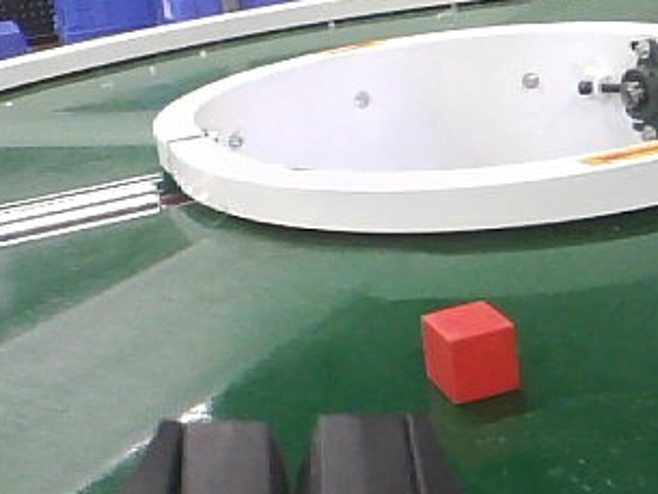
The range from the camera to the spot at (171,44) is 6 feet.
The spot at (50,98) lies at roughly 5 feet from the camera.
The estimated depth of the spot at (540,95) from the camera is 4 feet.
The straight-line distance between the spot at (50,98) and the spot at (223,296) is 3 feet.
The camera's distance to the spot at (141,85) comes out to 5 feet.
